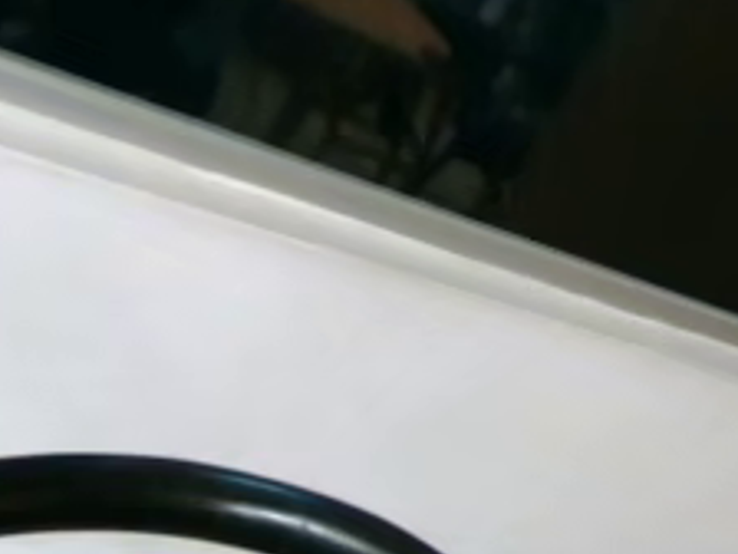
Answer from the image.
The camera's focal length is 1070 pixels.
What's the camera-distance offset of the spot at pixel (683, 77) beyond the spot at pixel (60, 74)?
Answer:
5.5 inches
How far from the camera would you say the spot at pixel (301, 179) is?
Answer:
24.3 inches
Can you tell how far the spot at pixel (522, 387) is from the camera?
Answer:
28.7 inches
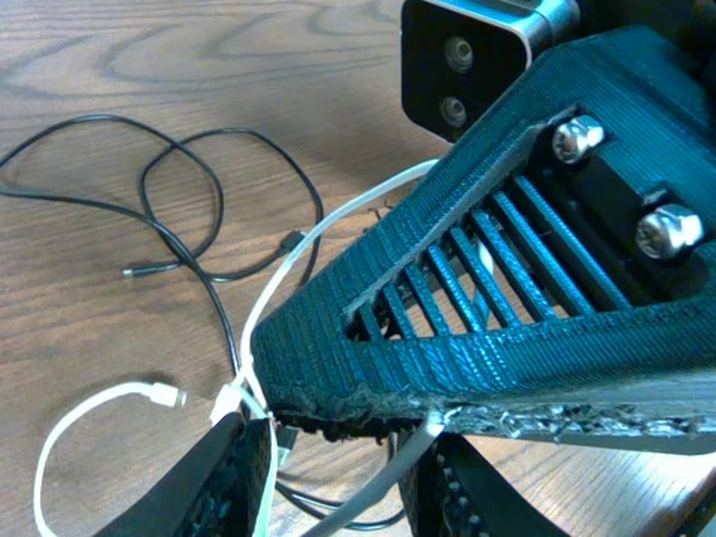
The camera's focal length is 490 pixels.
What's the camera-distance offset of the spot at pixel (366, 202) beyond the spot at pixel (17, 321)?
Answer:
6.1 inches
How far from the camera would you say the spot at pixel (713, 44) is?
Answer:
3.1 inches
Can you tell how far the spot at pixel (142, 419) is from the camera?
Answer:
13.5 inches
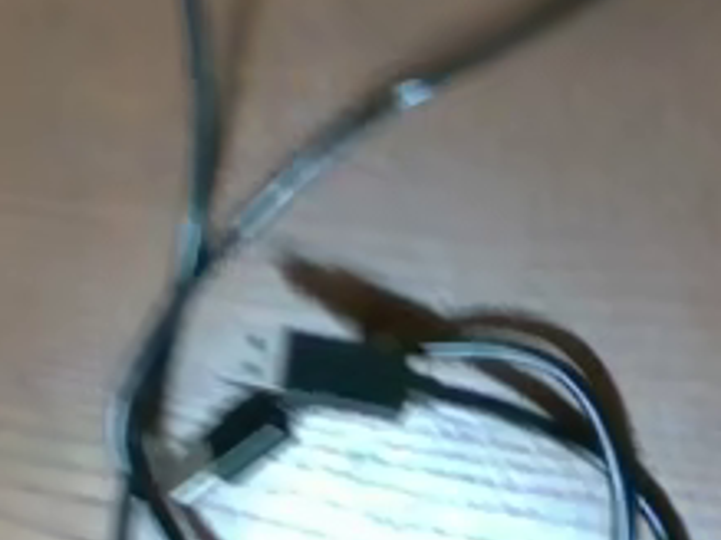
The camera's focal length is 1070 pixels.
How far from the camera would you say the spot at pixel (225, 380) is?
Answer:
9.9 inches
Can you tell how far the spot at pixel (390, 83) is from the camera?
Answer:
9.2 inches
